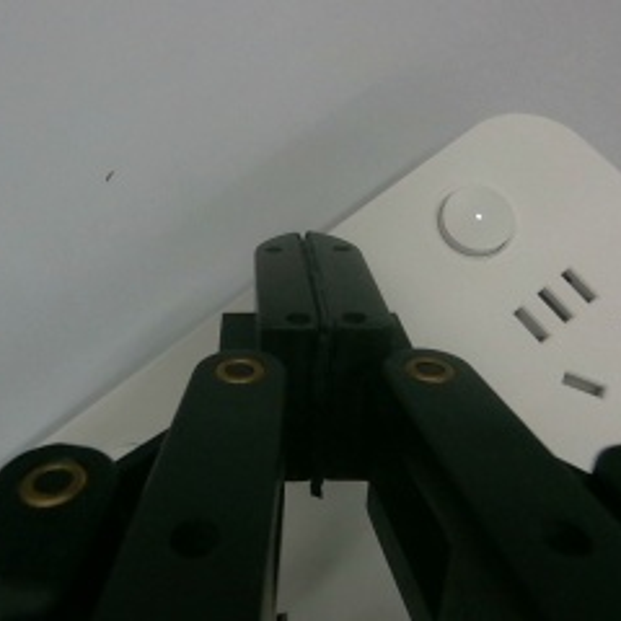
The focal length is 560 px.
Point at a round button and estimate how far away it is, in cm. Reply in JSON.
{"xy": [474, 213], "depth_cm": 11.2}
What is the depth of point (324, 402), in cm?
8.3
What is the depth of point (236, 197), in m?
0.152
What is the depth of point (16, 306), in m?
0.146
